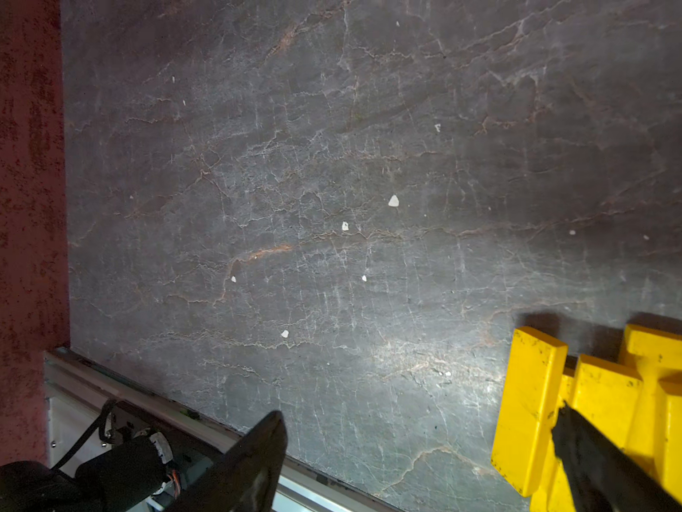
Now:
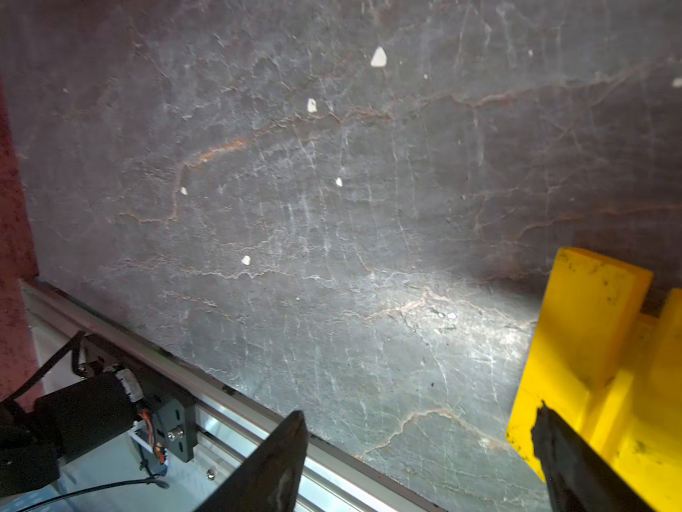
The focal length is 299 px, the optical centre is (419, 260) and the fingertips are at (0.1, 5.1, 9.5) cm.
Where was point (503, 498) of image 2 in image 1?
out of view
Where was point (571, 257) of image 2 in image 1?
[521, 334]
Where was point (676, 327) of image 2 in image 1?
[581, 378]
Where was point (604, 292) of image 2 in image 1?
[540, 358]
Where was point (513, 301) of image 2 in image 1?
[490, 362]
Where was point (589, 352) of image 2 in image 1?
[535, 396]
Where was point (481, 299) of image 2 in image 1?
[468, 361]
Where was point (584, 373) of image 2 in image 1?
[534, 411]
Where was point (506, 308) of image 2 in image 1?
[485, 367]
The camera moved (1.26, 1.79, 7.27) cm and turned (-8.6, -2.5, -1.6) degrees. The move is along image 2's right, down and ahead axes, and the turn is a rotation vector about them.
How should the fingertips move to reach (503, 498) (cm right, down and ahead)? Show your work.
In image 1: out of view, so can't triangulate
Depth by eye ≈ 16.3 cm
Right of the camera ≈ 4.6 cm
Down from the camera ≈ 12.1 cm
Offset = (right, down, depth) - fingertips = (4.6, 12.1, 16.3) - (0.1, 5.1, 9.5) = (4.5, 7.0, 6.8) cm
If I closed now, would that point be between the fingertips? no
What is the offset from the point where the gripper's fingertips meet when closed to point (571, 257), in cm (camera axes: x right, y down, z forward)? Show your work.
In image 1: (521, 334)
Lens distortion: small
Without the rotation = (521, 334) rotated by (8.6, 2.5, 1.6) degrees = (531, 291)
Parallax in x = 531 - 571 = -40 px
Pixels from centre = 531 - 419 = 112 px
Depth = (focal length × move right - pixels from centre × move ahead) / parallax = (299 × 1.26 - 112 × 7.27) / (-40) = (376.74 - 814.24) / (-40) = -437.5 / (-40) = 10.9 cm
Right of the camera = (x - centre x) × depth / focal length = (571 - 419) × 10.9 / 299 = 5.5 cm
Down from the camera = (y - centre y) × depth / focal length = (257 - 260) × 10.9 / 299 = -0.1 cm
Offset = (right, down, depth) - fingertips = (5.5, -0.1, 10.9) - (0.1, 5.1, 9.5) = (5.4, -5.2, 1.4) cm
If I closed now, would that point be between the fingertips? no
